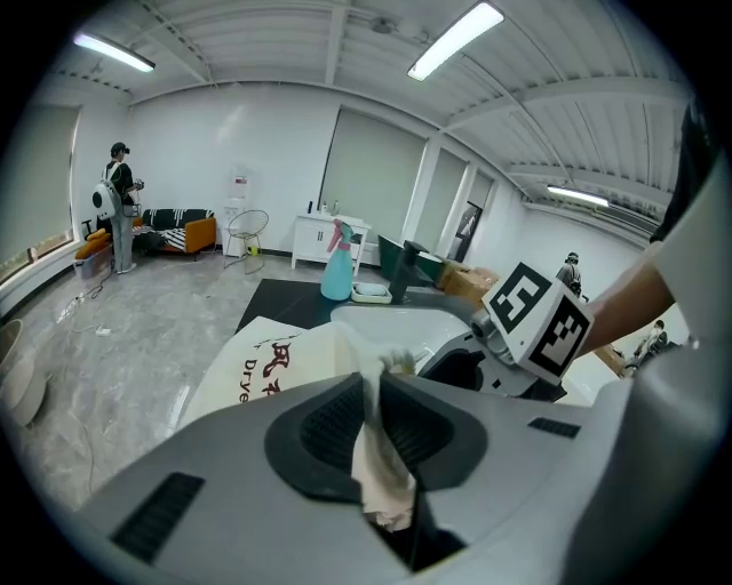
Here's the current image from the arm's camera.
Q: Please report the distance between the lens and the surface at (421, 266). Give it in centimeters. Roughly is fine.
A: 263 cm
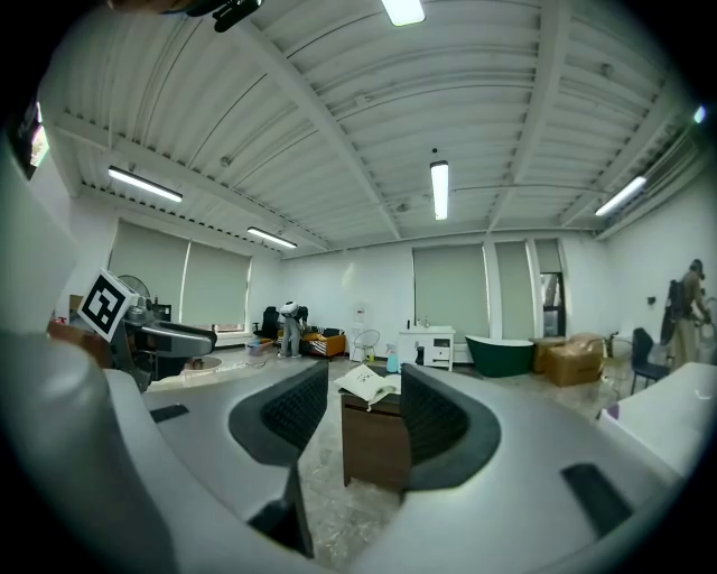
Q: Please report the distance between the lens and the surface at (305, 192). Give it in centimeters. Roughly is fine.
A: 226 cm
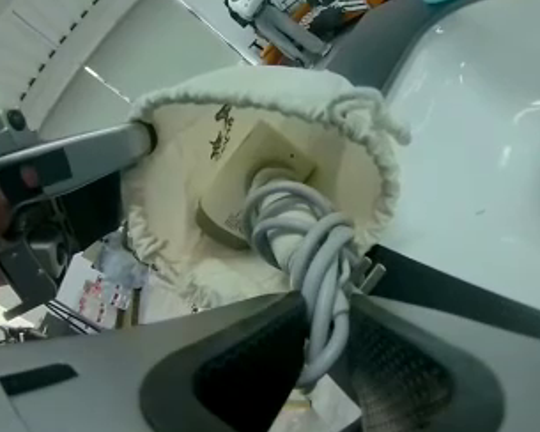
Q: Please report the distance between the lens and the surface at (457, 36). Give it in centimeters. Roughly is fine.
A: 20 cm
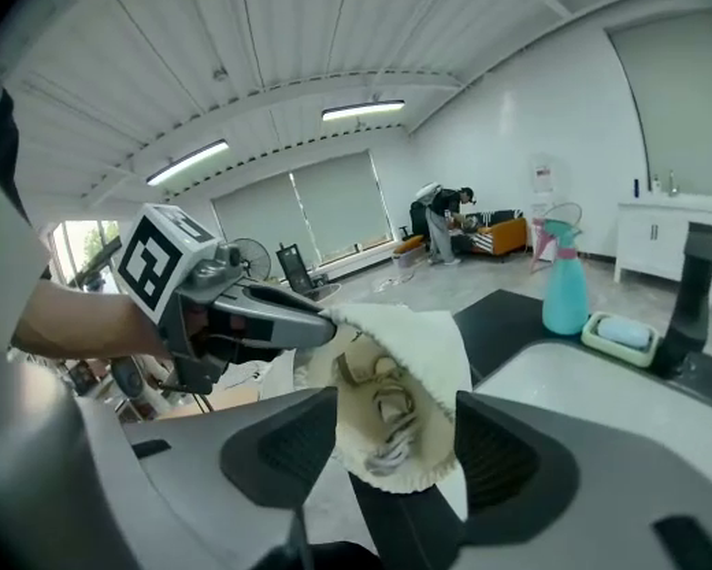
Q: Please report the distance between the lens and the surface at (285, 128). Give it in centimeters. Roughly is fine.
A: 283 cm
